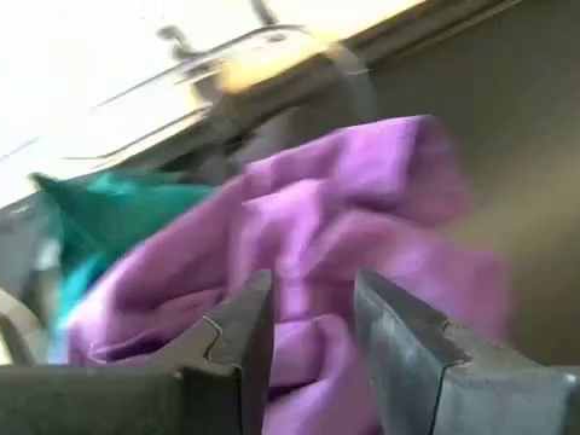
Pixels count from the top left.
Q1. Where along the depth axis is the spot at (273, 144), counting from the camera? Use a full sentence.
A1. The depth of the spot at (273, 144) is 9.4 inches.

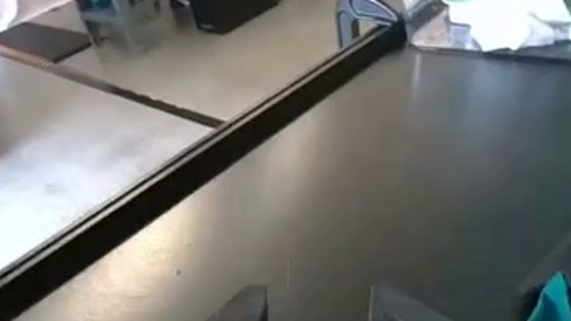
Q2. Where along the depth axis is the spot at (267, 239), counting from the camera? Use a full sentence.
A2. The depth of the spot at (267, 239) is 15.4 inches.

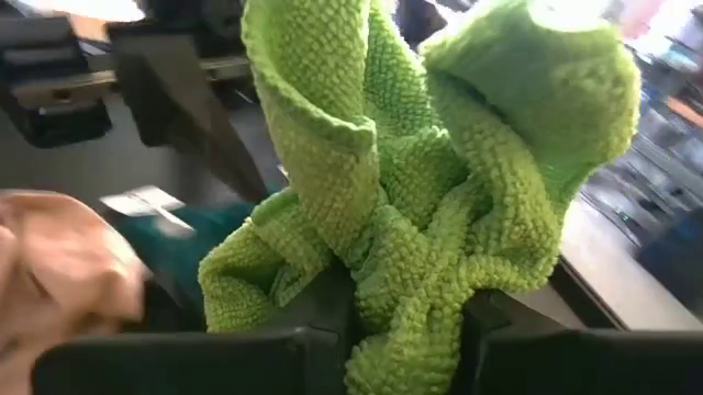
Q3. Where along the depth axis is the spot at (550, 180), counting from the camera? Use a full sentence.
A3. The depth of the spot at (550, 180) is 3.5 inches.

